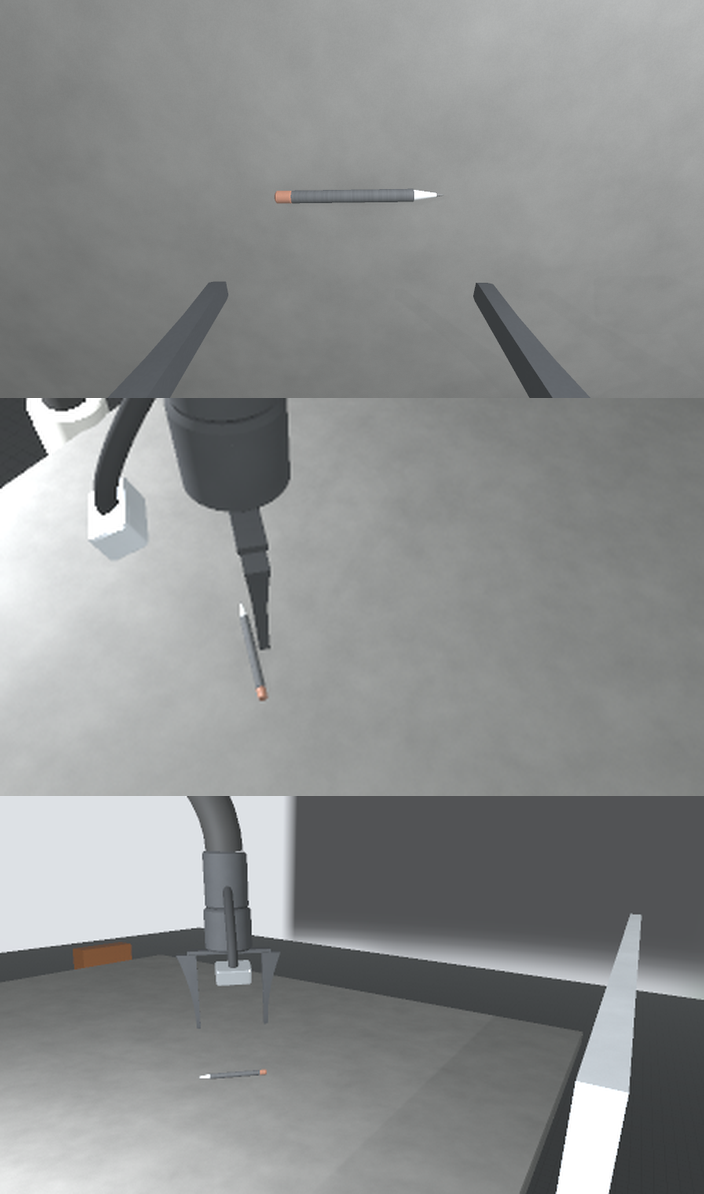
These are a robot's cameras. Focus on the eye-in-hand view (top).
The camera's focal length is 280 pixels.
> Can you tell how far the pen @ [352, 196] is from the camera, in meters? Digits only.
0.176
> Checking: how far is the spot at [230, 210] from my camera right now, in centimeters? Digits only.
19.2
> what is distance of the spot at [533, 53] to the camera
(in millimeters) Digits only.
151
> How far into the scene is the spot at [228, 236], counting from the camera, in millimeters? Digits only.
200
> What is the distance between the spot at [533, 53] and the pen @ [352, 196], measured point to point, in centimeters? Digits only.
12.7
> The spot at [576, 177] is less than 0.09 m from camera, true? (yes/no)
No
